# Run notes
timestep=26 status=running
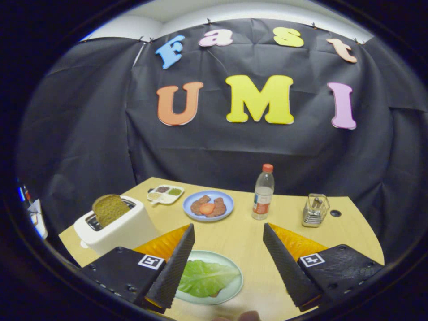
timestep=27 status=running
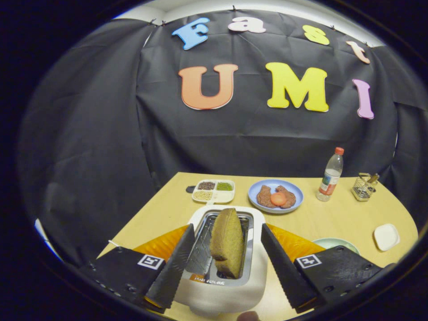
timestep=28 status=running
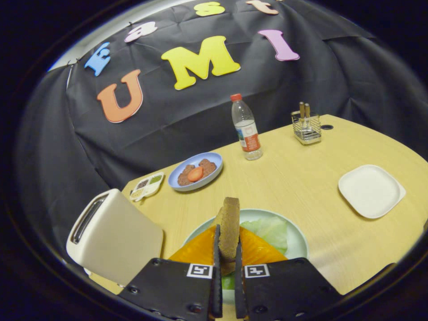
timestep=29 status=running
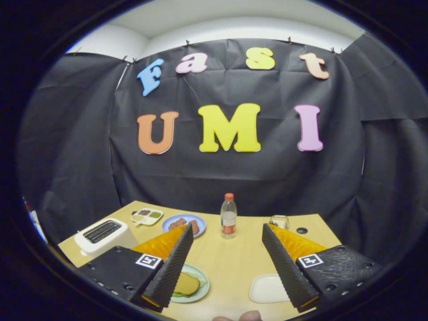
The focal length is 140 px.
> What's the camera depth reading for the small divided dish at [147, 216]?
66.9 centimeters.
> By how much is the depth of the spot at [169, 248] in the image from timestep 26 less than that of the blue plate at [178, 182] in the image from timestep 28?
39.0 centimeters.
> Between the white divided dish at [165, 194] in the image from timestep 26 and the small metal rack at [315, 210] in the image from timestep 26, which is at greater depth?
The white divided dish.
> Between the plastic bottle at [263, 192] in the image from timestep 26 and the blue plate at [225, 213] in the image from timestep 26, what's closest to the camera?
The plastic bottle.
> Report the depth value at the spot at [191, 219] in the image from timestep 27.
22.0 centimeters.
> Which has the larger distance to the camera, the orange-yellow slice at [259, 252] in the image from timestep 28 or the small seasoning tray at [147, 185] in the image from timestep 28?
The small seasoning tray.
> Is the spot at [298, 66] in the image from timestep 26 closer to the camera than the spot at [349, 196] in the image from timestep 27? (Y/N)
N.
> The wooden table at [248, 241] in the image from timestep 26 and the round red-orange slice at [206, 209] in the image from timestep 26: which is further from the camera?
The round red-orange slice.
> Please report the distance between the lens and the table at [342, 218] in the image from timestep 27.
29.9 centimeters.
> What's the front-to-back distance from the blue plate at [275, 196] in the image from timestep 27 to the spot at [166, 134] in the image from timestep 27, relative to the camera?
32.3 centimeters.
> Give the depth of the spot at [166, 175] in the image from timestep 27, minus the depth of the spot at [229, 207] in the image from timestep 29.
39.8 centimeters.
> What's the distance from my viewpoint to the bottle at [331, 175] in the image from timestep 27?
37.8 centimeters.
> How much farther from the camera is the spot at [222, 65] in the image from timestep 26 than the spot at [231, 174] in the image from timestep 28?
24.0 centimeters.
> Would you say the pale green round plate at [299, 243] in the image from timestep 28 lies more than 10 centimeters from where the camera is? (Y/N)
Y.
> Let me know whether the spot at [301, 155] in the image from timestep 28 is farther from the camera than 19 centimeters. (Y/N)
Y.
